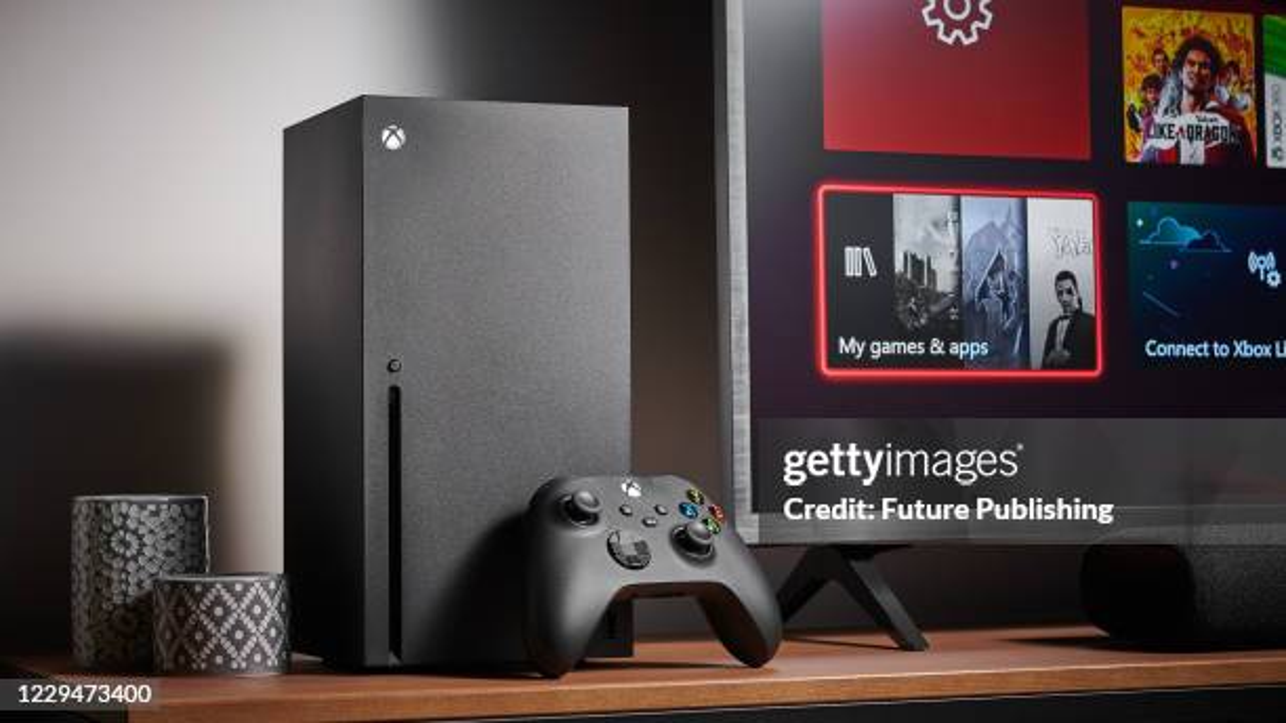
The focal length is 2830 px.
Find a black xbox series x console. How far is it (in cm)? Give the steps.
Position in the image: (444, 362)
Edges: (402, 660), (482, 106)
Size in pixels = sqrt((482 - 402)^2 + (660 - 106)^2) = 560 px
Real size ≈ 31.5 cm
Depth = focal length * real size / size in pixels = 2830 * 31.5 / 560 = 159.2 cm
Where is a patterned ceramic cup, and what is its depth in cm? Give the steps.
Position in the image: (129, 570)
Edges: (87, 667), (160, 494)
Size in pixels = sqrt((160 - 87)^2 + (667 - 494)^2) = 188 px
Real size ≈ 10.7 cm
Depth = focal length * real size / size in pixels = 2830 * 10.7 / 188 = 161.1 cm
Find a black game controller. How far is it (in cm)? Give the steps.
Position in the image: (637, 564)
Edges: (528, 549), (768, 585)
Size in pixels = sqrt((768 - 528)^2 + (585 - 549)^2) = 243 px
Real size ≈ 13.2 cm
Depth = focal length * real size / size in pixels = 2830 * 13.2 / 243 = 153.7 cm
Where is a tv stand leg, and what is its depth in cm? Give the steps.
Position in the image: (856, 585)
Edges: (799, 562), (927, 642)
Size in pixels = sqrt((927 - 799)^2 + (642 - 562)^2) = 151 px
Real size ≈ 9.5 cm
Depth = focal length * real size / size in pixels = 2830 * 9.5 / 151 = 178.0 cm
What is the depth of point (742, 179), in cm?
175.2
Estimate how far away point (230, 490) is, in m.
1.83
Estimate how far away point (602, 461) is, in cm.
161.5
